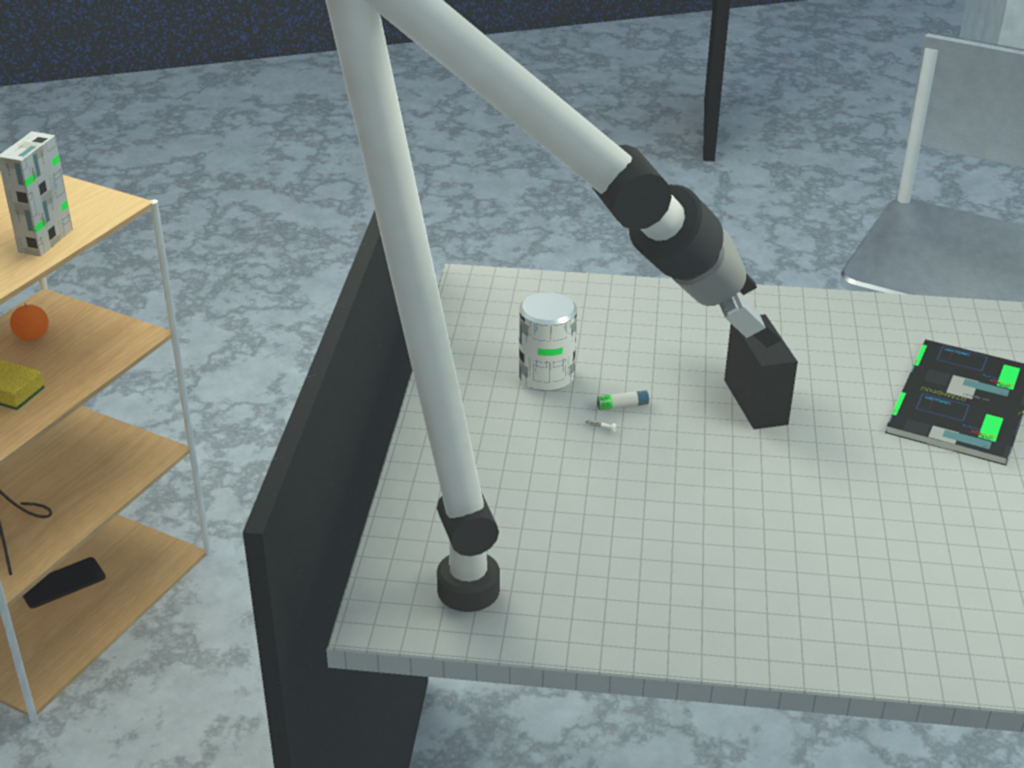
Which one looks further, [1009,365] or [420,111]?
[420,111]

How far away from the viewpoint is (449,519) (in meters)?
1.480

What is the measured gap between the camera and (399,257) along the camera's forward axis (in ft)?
4.187

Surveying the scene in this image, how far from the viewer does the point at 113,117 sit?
4646 millimetres

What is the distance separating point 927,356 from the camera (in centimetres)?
191.8

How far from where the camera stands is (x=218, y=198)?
4.201 meters

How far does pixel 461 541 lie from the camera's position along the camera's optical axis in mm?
1475

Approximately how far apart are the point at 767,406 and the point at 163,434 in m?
1.861

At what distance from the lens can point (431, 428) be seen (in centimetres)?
140.3

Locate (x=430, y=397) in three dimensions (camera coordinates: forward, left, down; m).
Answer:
(1.375, 0.078, 0.013)

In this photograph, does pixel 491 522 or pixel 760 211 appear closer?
pixel 491 522

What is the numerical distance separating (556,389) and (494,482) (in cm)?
20.2

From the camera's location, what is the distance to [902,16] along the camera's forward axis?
5422 mm

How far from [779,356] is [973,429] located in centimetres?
26.3

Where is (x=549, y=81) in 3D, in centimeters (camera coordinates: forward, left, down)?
(490.5, -12.8, -103.3)

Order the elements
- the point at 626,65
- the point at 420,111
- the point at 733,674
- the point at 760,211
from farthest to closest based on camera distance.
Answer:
the point at 626,65, the point at 420,111, the point at 760,211, the point at 733,674

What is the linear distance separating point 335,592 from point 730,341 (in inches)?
23.30

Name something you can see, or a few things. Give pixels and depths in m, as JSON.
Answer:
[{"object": "can", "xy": [547, 341], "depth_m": 1.817}, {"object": "battery", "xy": [622, 400], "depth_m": 1.826}]
